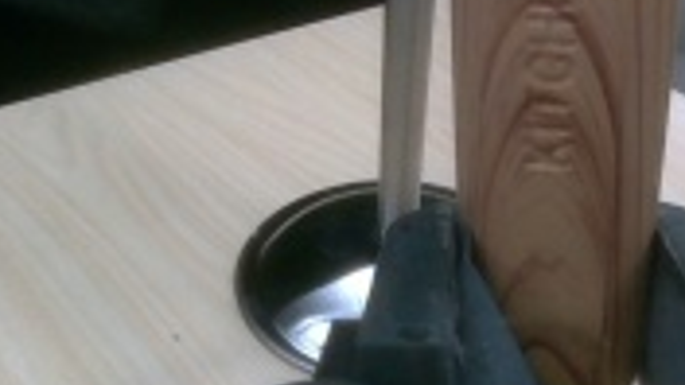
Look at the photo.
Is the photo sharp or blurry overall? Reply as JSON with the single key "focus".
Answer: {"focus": "blurry"}
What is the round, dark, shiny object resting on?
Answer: A pale wood-grain tabletop
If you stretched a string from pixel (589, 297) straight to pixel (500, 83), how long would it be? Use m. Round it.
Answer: 0.02
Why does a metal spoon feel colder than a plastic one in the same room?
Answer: Metal conducts heat away from your hand faster than plastic does.
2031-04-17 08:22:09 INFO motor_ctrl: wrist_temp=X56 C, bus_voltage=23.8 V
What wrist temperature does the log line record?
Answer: X56 C
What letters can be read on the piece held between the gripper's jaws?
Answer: KITCH
